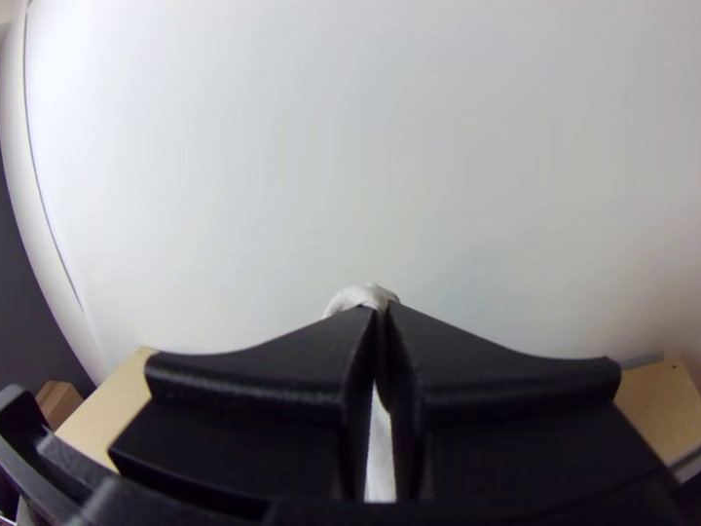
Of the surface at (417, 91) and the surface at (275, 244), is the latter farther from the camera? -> Yes
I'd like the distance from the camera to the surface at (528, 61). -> 29.3cm
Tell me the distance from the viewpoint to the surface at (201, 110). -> 43.8cm
